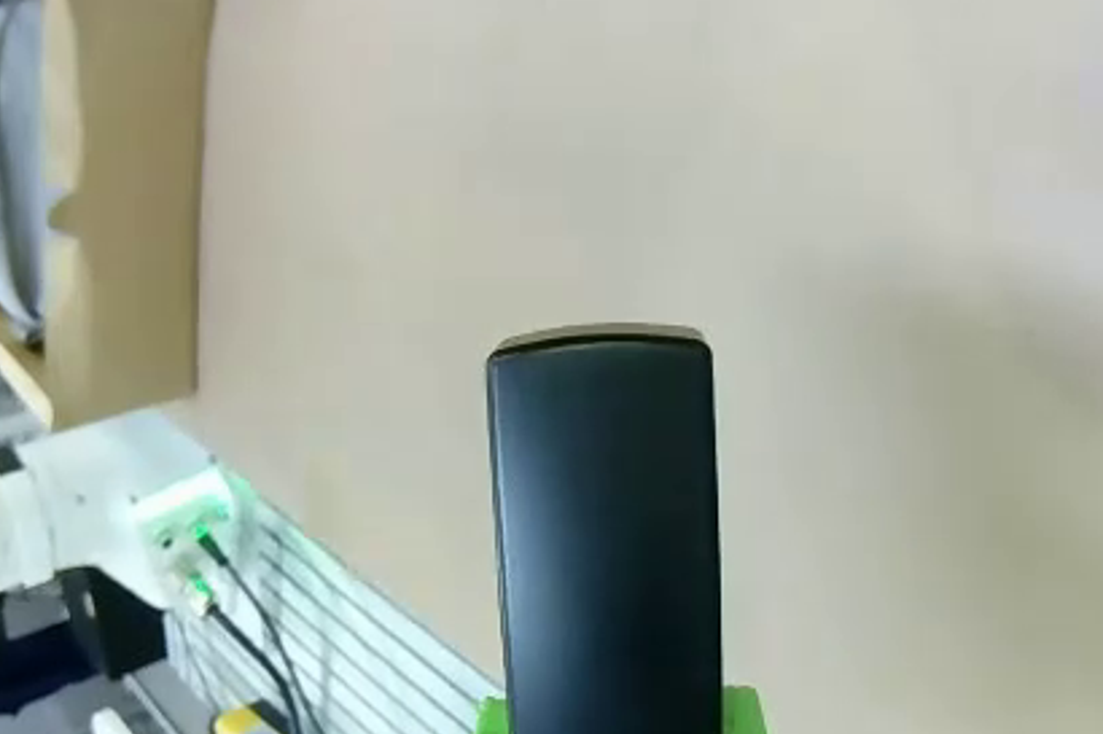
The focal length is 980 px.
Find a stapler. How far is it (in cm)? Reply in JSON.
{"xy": [609, 630], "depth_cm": 11.7}
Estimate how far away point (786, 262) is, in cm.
25.0
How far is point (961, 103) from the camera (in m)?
0.203
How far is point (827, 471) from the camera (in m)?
0.263
